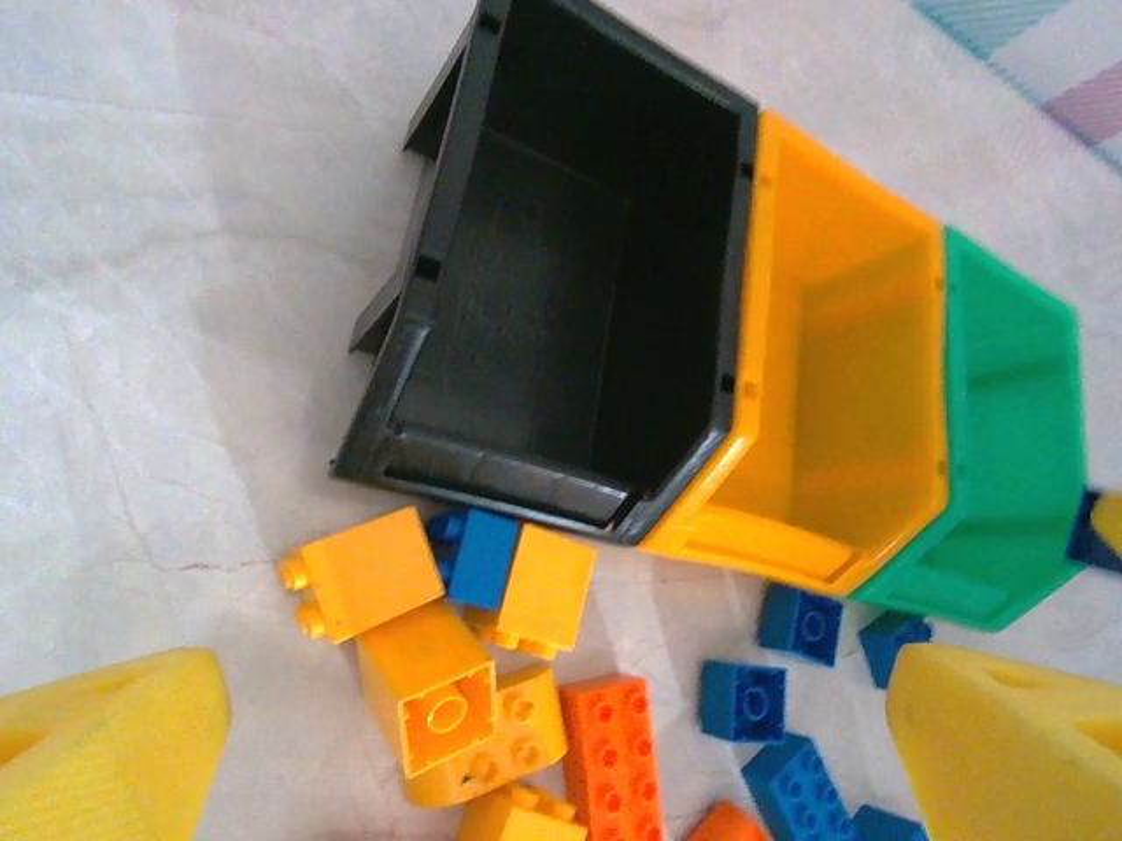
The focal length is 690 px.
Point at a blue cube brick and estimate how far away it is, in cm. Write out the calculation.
Location: (472, 559)
Edge pixels: (457, 603), (478, 511)
Size in the image = √((478 - 457)² + (603 - 511)²) = 94 px
Actual size ≈ 3.2 cm
Depth = focal length × actual size / size in the image = 690 × 3.2 / 94 = 23.5 cm
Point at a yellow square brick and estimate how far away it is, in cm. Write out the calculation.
Location: (363, 570)
Edge pixels: (342, 529), (381, 625)
Size in the image = √((381 - 342)² + (625 - 529)²) = 104 px
Actual size ≈ 3.3 cm
Depth = focal length × actual size / size in the image = 690 × 3.3 / 104 = 21.9 cm
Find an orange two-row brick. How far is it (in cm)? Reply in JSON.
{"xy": [614, 752], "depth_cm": 25.9}
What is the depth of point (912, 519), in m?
0.293
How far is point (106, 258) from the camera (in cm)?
22.5
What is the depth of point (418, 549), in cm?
22.5
